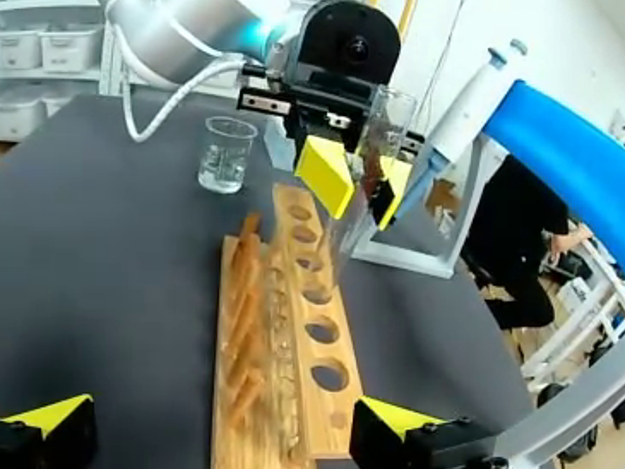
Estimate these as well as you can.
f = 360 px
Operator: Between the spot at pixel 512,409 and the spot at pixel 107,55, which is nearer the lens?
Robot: The spot at pixel 512,409.
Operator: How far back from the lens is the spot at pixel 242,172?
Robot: 45.0 cm.
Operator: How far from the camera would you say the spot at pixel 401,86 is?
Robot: 239.0 cm.
